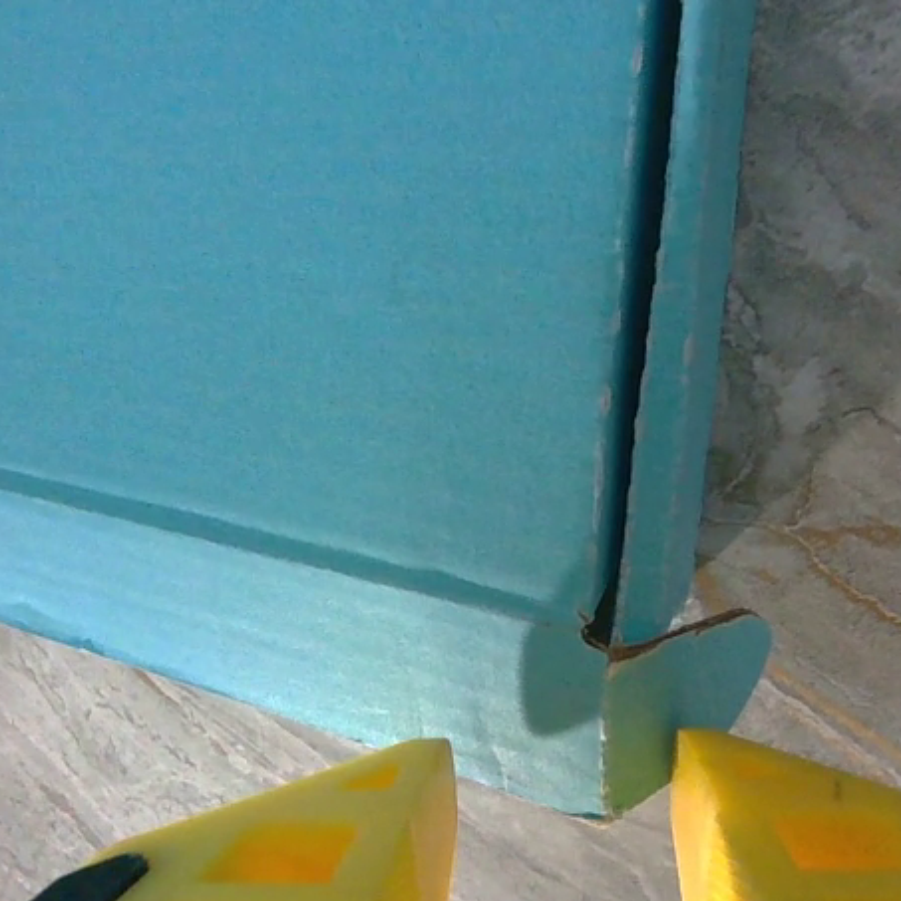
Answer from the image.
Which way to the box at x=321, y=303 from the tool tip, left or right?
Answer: Left, judging by the image.
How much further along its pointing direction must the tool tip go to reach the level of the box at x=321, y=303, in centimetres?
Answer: The box at x=321, y=303 is 3.3 cm ahead.
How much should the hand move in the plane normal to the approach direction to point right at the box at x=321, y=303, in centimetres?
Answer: The gripper should go 3.2 cm left and 4.9 cm up.
